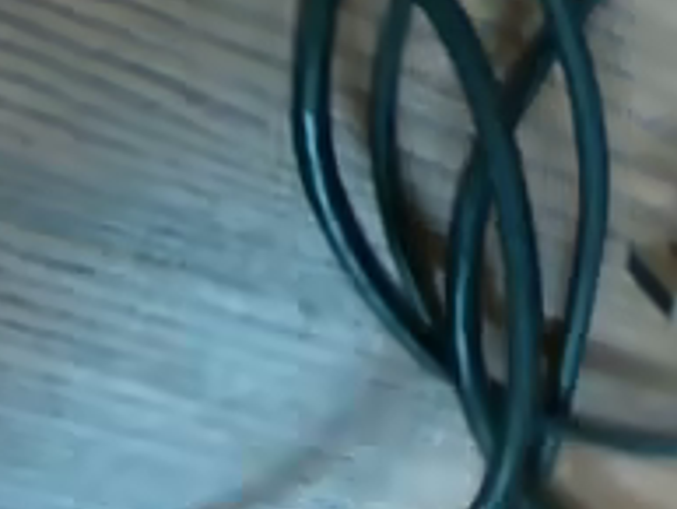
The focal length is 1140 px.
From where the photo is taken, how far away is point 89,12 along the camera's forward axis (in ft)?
0.519

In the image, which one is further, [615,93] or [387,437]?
[387,437]

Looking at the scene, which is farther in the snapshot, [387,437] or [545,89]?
[387,437]

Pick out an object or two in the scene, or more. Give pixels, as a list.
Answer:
- cables (464, 215)

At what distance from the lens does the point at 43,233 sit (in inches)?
6.80

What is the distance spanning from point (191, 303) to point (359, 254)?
26 mm

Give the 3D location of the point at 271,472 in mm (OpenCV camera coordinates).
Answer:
(-9, 34, 189)

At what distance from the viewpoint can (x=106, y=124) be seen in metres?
0.165

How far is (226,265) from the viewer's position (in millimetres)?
173

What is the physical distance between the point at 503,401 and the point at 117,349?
57 millimetres

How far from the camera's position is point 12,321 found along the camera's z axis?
0.587 feet

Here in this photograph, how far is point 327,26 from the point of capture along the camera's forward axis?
0.154m

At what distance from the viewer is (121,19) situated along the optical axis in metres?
0.158

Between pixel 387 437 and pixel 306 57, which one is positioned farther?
pixel 387 437

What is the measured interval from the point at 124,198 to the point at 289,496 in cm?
5.5

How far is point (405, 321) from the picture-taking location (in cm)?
17.3

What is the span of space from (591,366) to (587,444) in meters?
0.013

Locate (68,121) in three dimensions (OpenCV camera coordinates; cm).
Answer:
(-3.4, -1.8, 16.5)
